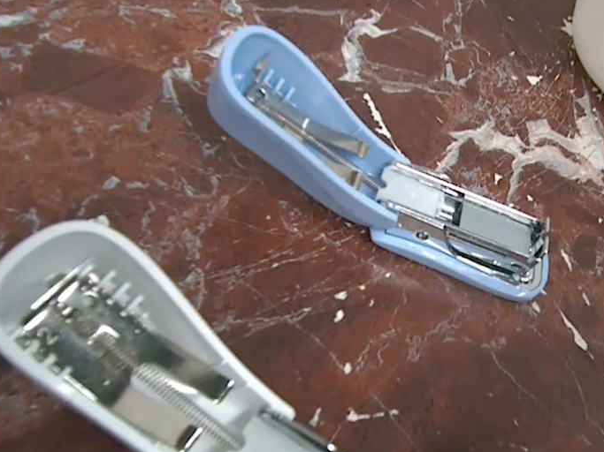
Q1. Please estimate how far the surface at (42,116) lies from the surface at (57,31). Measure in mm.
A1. About 32 mm apart.

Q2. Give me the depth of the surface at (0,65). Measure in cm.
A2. 20.0 cm from the camera.

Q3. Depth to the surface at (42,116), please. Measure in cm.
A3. Estimated at 19.3 cm.

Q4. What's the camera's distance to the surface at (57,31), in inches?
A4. Around 8.3 in.

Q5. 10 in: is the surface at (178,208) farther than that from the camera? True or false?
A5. false

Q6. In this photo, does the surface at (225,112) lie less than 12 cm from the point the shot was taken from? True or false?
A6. false

